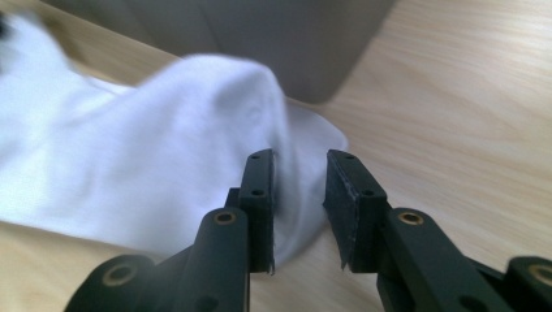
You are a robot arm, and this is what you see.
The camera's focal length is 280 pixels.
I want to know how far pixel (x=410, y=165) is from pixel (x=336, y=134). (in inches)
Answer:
1.4 in.
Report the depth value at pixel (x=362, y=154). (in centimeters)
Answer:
12.7 cm.
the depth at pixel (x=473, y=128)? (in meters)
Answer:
0.125 m.
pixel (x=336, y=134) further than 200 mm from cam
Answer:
Nope.
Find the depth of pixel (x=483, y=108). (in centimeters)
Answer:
12.9 cm.
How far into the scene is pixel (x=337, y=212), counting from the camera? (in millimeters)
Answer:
84 mm.
